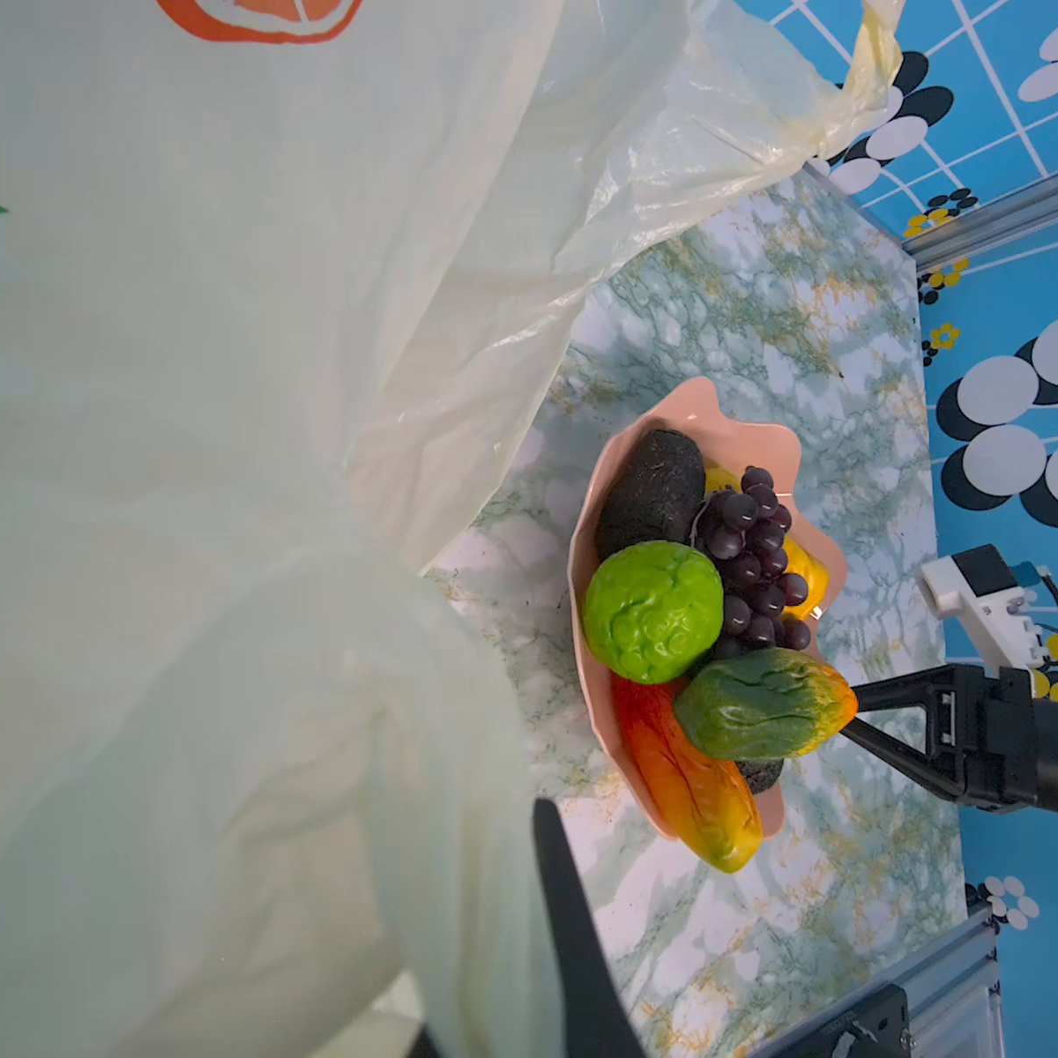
Prompt: Tell me the distance between the green lime @ x=652, y=597 and the pink bowl @ x=741, y=446. Report lengths in inches. No need to be exact. Just the number.
Response: 7

Prompt: Which is at less depth: the pink bowl @ x=741, y=446 or the green lime @ x=652, y=597?
Response: green lime

Prompt: Does the green lime @ x=652, y=597 have a width larger than 6.6 inches? Write 1 for yes and 0 for no.
Response: 0

